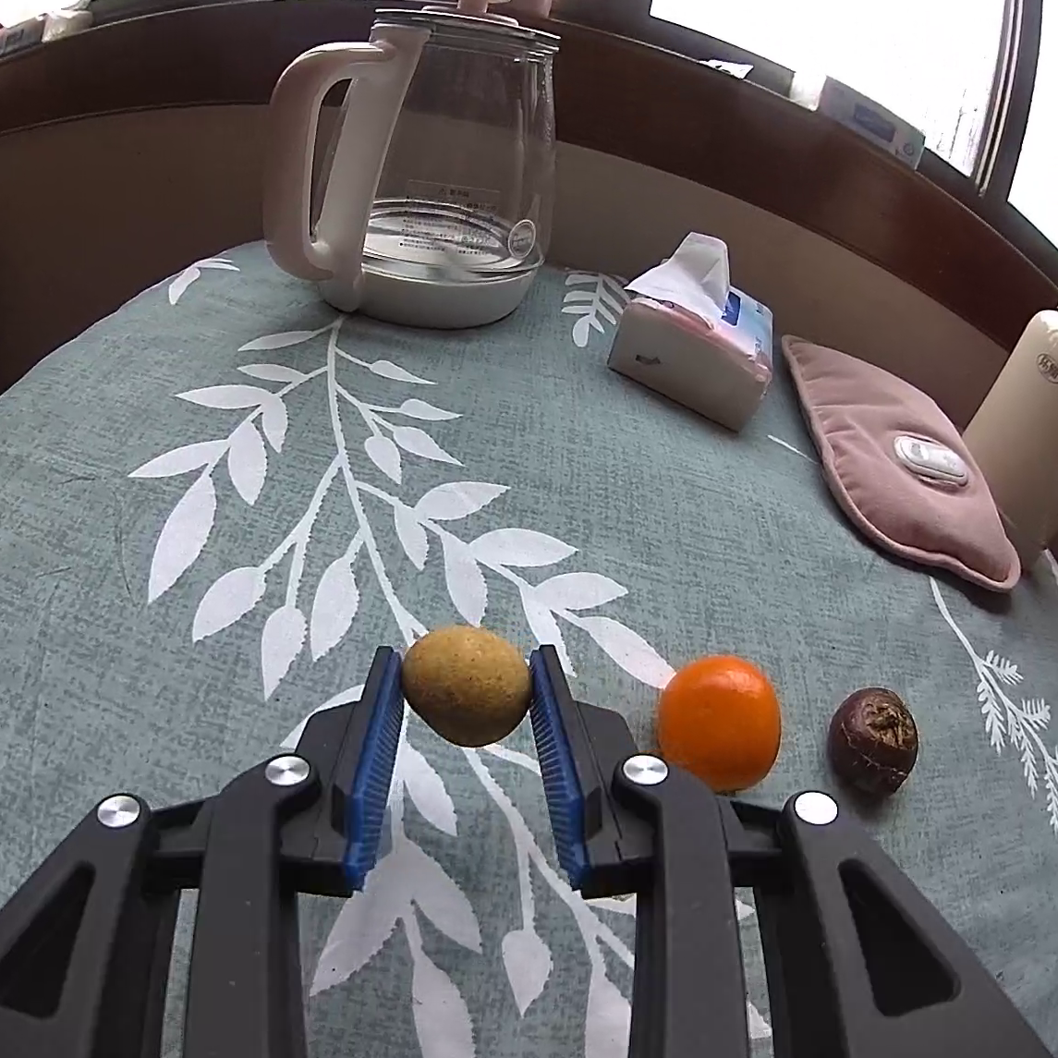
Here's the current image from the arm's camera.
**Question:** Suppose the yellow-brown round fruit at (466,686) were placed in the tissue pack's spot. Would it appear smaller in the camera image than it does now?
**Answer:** yes

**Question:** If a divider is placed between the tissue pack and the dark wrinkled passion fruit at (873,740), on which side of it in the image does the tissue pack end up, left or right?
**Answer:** left

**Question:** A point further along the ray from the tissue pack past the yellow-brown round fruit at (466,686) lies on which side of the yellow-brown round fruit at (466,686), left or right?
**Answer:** left

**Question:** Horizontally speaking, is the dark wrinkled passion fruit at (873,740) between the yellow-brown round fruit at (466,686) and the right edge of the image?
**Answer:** yes

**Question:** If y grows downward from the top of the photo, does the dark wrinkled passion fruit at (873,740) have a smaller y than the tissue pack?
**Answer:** no

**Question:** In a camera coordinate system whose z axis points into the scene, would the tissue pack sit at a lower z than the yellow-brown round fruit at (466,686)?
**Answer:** no

